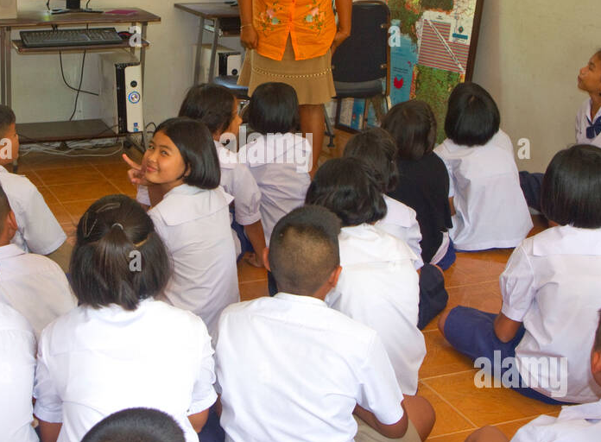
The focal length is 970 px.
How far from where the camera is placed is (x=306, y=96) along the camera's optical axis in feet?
16.1

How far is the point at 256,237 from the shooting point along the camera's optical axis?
3875 millimetres

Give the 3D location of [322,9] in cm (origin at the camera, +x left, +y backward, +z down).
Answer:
(-11, -483, -106)

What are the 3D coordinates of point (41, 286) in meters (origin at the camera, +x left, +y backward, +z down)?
(0.69, -2.56, 0.17)

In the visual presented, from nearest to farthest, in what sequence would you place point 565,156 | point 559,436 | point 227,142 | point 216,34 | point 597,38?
point 559,436
point 565,156
point 227,142
point 597,38
point 216,34

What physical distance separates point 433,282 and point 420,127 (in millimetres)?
569

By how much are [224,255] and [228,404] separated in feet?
2.90

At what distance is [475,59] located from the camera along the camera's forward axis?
556 centimetres

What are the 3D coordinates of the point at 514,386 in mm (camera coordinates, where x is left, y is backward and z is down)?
(-669, -3087, 517)

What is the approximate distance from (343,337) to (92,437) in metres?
0.79

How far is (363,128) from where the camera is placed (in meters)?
6.04

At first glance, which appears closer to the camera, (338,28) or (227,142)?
(227,142)

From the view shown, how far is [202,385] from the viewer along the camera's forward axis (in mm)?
2075

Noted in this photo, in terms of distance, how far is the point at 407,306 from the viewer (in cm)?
261

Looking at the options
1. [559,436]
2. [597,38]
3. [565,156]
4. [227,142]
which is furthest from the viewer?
[597,38]

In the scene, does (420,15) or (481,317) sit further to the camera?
(420,15)

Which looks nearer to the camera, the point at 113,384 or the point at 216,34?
the point at 113,384

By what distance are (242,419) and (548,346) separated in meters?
1.10

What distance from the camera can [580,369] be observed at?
2.82 meters

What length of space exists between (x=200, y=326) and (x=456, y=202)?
2.41 m

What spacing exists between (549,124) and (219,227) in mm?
2665

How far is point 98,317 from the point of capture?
1975 mm

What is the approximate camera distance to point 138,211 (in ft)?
7.24
